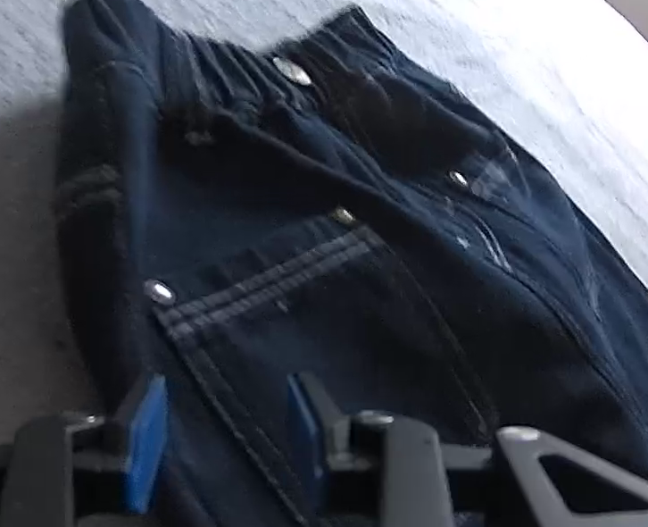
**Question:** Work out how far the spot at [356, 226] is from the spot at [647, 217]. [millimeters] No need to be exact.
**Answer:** 425

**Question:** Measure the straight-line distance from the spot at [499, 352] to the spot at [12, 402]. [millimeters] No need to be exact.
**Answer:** 164

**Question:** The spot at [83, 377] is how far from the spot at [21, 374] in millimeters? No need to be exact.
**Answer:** 18

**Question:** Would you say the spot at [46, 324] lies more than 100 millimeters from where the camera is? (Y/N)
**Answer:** Y

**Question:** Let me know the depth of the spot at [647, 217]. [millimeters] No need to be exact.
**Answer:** 550

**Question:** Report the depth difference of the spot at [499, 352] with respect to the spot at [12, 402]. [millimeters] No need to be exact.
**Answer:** 71

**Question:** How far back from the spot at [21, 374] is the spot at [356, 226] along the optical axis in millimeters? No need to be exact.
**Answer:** 63

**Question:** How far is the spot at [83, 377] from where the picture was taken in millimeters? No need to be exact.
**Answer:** 181

